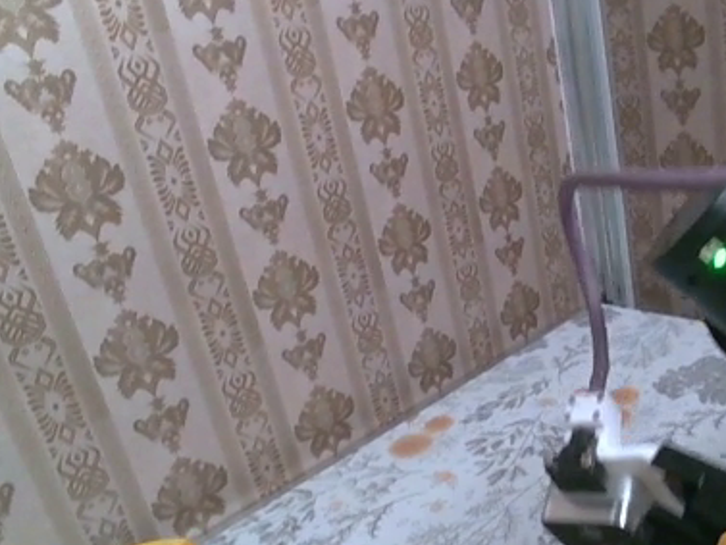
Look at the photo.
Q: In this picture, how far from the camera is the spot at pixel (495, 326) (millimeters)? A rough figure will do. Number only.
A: 852
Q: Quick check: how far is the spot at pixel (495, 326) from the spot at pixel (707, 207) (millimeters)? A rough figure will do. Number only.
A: 607
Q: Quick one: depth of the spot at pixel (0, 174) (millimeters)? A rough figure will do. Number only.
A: 554
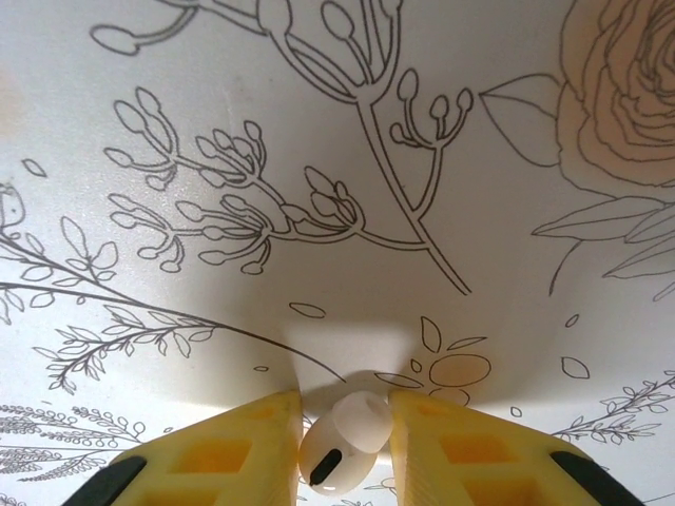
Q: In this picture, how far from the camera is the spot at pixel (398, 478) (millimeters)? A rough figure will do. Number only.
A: 83
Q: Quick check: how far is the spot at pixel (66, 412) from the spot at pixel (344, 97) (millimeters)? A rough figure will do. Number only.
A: 96
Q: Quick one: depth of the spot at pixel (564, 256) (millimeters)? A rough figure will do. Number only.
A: 69
